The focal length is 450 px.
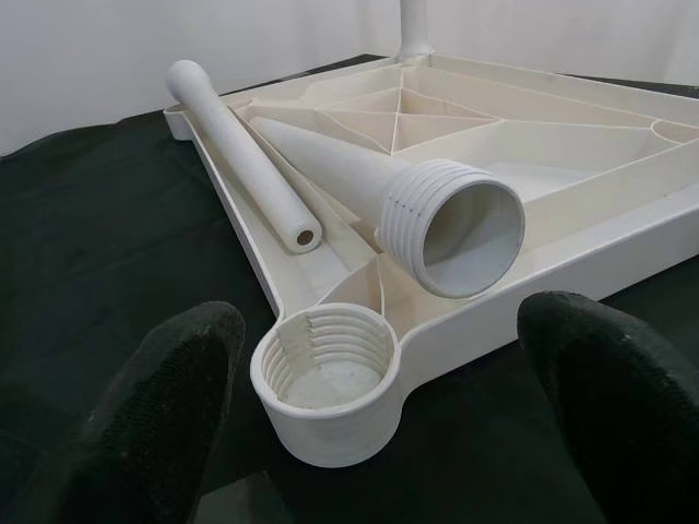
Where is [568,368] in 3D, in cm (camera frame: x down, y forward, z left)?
(2.0, 8.2, -4.0)

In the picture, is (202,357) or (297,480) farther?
(297,480)

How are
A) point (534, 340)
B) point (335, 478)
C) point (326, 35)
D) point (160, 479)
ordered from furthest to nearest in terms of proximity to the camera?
point (326, 35)
point (335, 478)
point (534, 340)
point (160, 479)

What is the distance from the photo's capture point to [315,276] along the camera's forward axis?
10.16 inches

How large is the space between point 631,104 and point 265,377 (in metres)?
0.322

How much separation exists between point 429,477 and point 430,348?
47 millimetres

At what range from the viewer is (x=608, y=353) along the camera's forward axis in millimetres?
71

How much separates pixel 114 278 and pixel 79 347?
0.219 ft

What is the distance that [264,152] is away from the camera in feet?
1.192

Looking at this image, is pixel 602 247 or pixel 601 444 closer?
pixel 601 444

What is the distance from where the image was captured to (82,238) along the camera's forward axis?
359 mm

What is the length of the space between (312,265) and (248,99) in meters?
0.282

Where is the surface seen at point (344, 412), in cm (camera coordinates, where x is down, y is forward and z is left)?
(4.9, 14.3, 0.3)

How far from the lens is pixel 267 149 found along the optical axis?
361 mm

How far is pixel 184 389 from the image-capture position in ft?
0.234

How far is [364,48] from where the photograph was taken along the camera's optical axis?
781mm

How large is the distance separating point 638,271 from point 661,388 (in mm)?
179

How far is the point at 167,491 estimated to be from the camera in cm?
6.4

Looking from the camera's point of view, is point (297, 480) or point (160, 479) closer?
point (160, 479)

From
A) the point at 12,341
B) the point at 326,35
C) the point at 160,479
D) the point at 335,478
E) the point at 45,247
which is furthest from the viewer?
the point at 326,35

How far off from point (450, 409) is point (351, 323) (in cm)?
5.6

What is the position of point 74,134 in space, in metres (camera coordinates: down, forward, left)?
(-0.168, 0.585, 0.368)

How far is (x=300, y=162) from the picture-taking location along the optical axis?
29.6 centimetres
